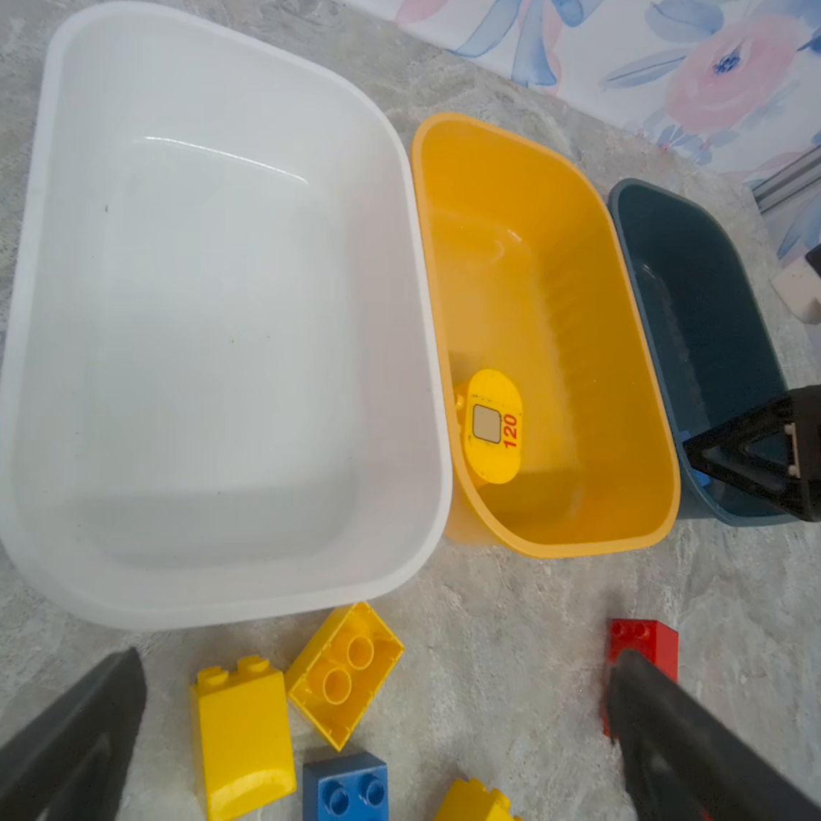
Input: I need to line up with the yellow lego seen at <238, 702>. How far sideways?
Output: From here, 5.0 cm to the left.
Input: Side of the white tub seen at <224, 473> with respect to the end effector: left or right?
Output: Easy: left.
Input: would 3 cm of forward travel leave the gripper short of the yellow lego seen at <238, 702>
Write 1 for yes and 0 for no.
Output: 1
Input: Homework: given the wrist camera view, must the robot's hand move up or down to point directly at the yellow lego seen at <238, 702>?
Output: That's a move down.
Input: How far past the fingertips, in the pointing direction, is the white tub seen at <224, 473>?
Output: 13.1 cm or so.
